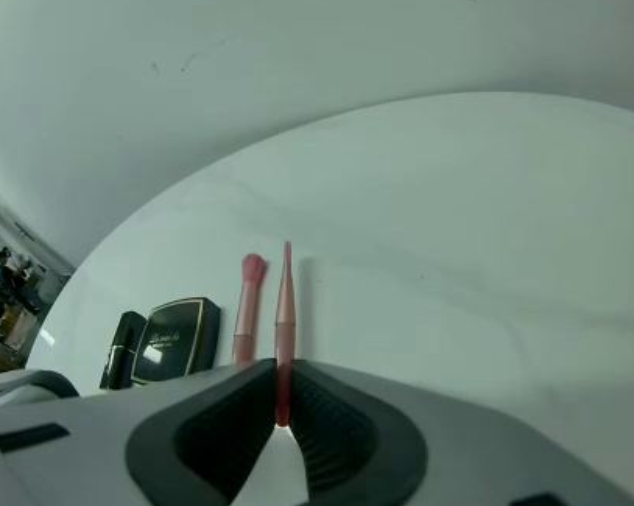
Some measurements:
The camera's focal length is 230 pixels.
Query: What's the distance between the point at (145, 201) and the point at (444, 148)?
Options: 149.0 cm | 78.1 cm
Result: 78.1 cm
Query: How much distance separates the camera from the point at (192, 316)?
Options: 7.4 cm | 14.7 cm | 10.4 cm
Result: 14.7 cm
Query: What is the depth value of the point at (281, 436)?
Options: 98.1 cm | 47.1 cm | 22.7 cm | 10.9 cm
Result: 10.9 cm
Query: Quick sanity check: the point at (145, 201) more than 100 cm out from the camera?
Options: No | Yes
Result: No
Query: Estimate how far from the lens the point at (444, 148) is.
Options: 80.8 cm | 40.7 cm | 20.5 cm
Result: 20.5 cm
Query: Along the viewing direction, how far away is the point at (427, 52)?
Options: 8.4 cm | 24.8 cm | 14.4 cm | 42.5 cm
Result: 24.8 cm
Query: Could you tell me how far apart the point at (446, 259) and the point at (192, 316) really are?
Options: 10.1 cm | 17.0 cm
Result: 17.0 cm
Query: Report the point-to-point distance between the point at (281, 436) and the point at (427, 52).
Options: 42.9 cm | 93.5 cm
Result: 42.9 cm
